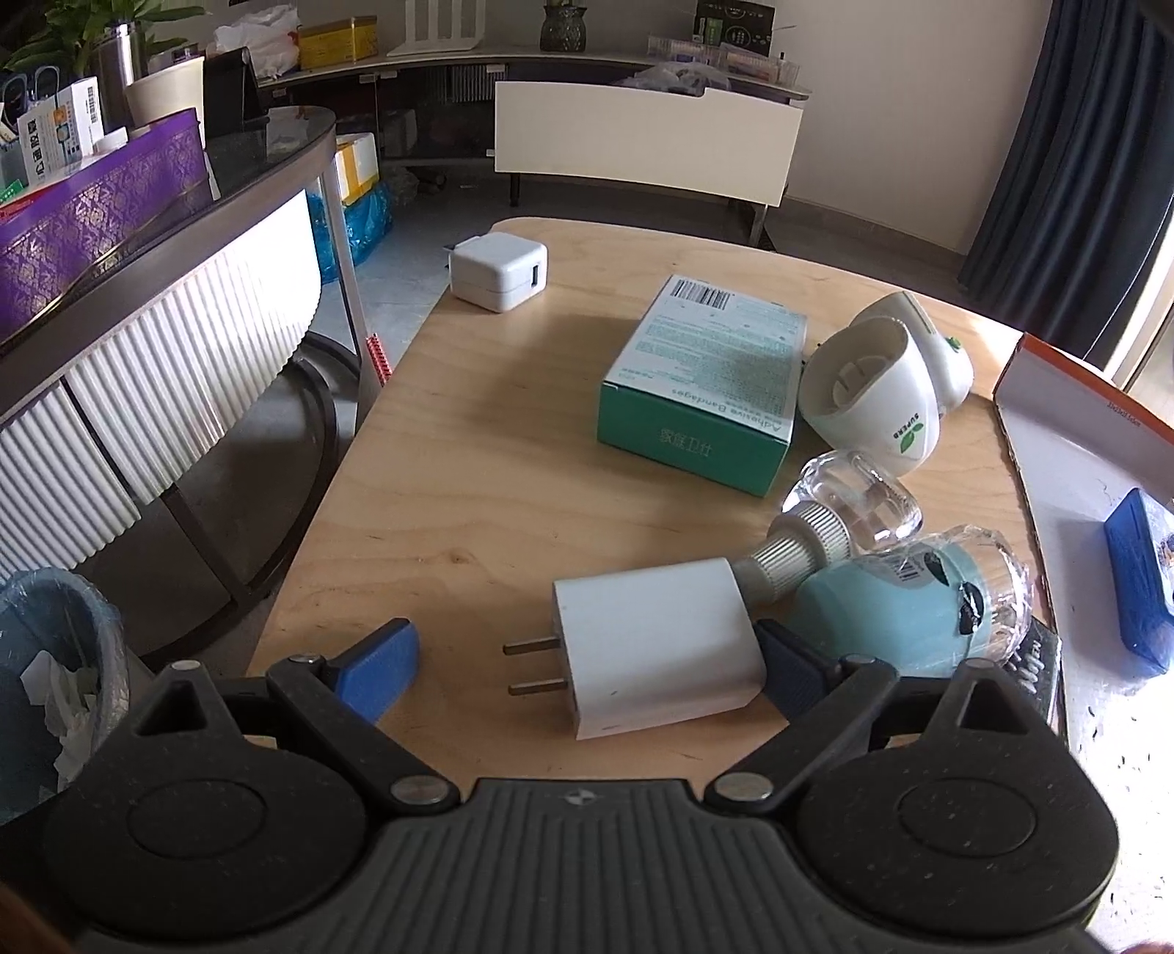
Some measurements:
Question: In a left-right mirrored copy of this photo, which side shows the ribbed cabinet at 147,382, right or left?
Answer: Right

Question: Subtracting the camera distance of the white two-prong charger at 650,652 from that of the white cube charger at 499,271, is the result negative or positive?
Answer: Positive

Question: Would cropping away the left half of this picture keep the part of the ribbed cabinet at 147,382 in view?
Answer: No

